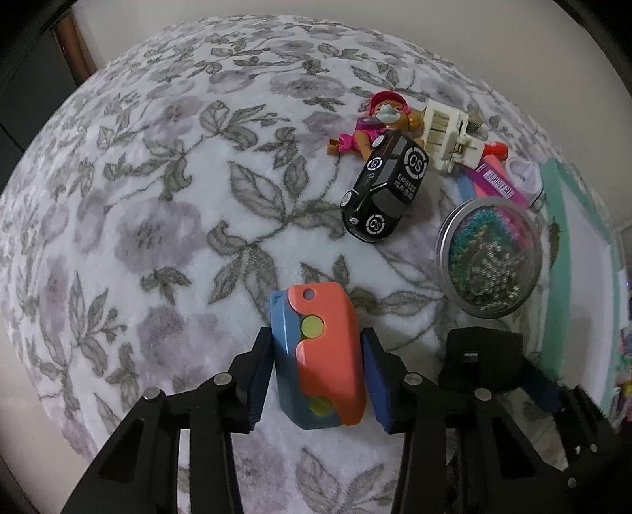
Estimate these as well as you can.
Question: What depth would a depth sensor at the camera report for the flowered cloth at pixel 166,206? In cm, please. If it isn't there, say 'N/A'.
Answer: That's 14.1 centimeters.

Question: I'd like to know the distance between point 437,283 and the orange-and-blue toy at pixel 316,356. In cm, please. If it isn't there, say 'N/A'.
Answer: Estimated: 9.2 centimeters.

